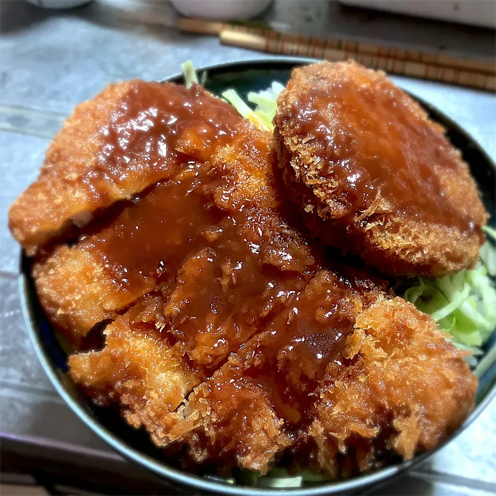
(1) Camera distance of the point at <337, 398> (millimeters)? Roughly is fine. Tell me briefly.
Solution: I'd say 236 millimeters.
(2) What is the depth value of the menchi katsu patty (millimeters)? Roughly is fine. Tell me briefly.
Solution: It's 244 millimeters away.
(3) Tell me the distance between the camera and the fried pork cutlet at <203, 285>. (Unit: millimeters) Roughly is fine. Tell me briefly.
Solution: About 248 millimeters from the camera.
